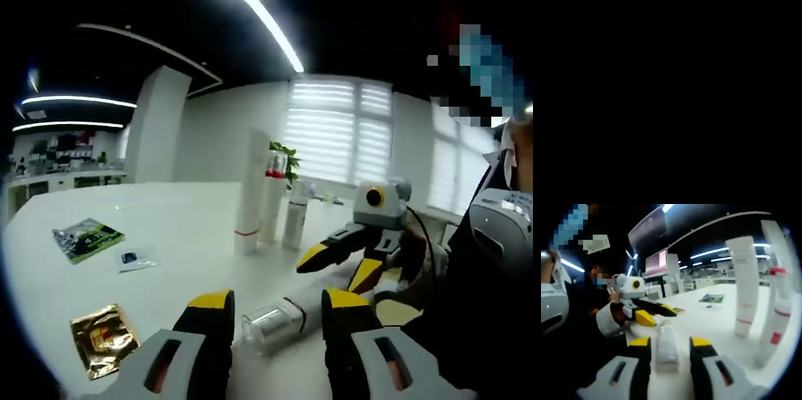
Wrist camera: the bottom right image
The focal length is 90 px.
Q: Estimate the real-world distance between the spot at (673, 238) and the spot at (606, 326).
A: It comes to 396.5 centimeters.
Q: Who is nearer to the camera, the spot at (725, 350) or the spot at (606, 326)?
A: It looks like the spot at (725, 350) is nearer.
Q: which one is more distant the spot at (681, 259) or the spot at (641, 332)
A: I think the spot at (681, 259).
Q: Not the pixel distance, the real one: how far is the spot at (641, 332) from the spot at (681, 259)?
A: It comes to 543.5 centimeters.
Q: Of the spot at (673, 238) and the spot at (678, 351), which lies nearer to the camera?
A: The spot at (678, 351), by the look of it.
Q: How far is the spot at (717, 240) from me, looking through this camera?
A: Roughly 285.1 centimeters.
